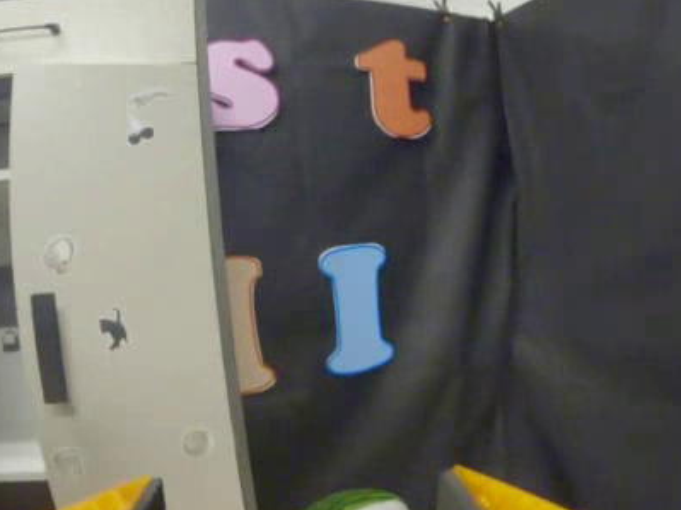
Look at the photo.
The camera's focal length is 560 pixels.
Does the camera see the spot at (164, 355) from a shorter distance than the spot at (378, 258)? yes
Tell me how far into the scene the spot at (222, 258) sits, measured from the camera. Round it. That's 69 cm.
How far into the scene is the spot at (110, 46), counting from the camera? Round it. Its depth is about 68 cm.
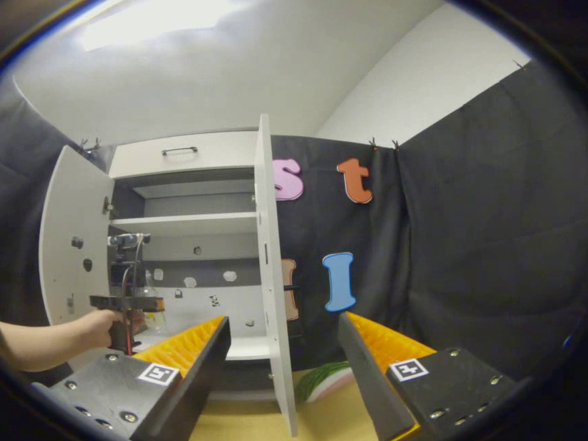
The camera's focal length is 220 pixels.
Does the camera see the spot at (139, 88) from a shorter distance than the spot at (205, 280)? no
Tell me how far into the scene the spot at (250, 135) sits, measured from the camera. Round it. That's 66 cm.
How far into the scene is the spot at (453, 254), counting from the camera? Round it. Its depth is about 83 cm.
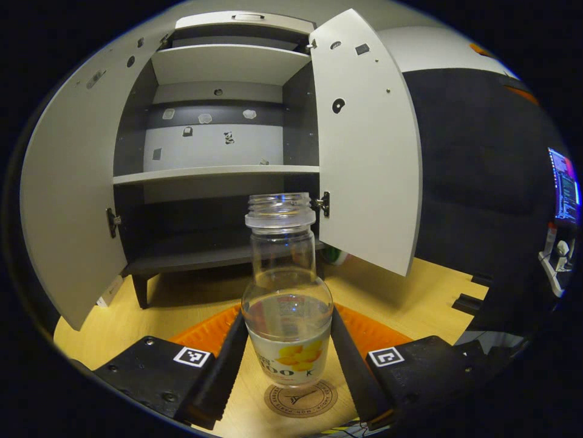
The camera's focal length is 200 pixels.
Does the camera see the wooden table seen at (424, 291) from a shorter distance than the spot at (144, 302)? no
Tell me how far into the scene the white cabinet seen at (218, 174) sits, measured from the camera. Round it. That's 36 cm.
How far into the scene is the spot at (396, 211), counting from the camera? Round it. Its depth is about 26 cm.
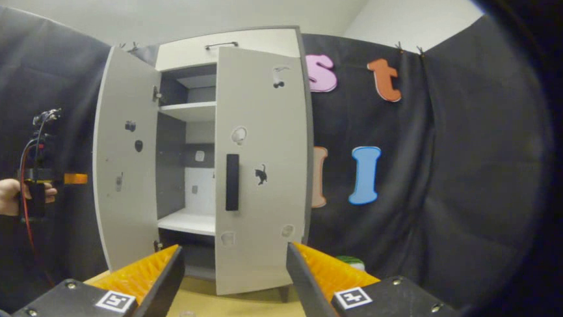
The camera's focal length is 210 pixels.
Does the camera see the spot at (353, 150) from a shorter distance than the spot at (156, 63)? no
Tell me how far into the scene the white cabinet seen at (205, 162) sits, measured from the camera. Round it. That's 89 cm.
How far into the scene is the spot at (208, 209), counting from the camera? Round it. Its depth is about 89 cm.
